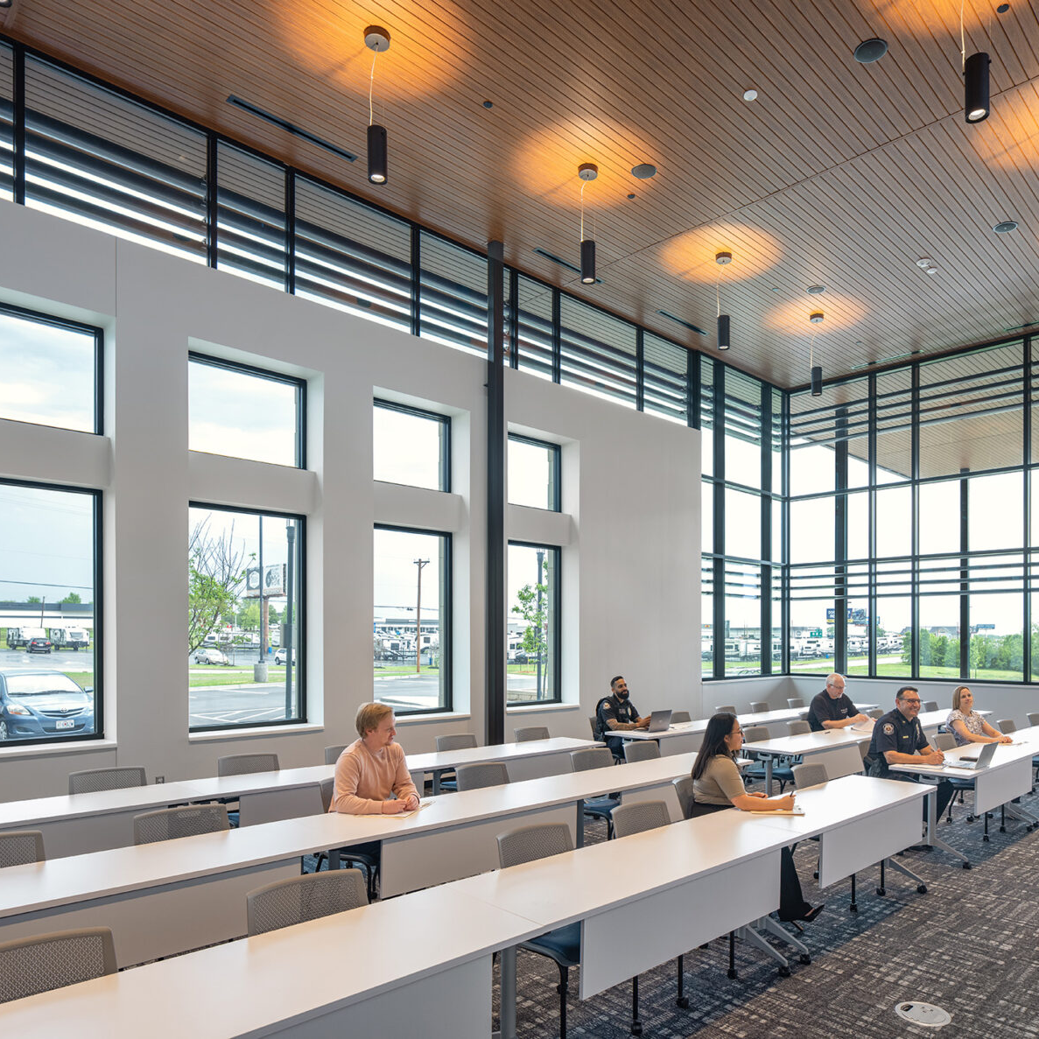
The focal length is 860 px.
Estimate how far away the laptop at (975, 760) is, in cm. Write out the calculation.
Edge pixels: (947, 767), (999, 744)
Real size ≈ 41.3 cm
Apparent size = √((999 - 947)² + (767 - 744)²) = 57 px
Depth = focal length × real size / apparent size = 860 × 41.3 / 57 = 623.1 cm
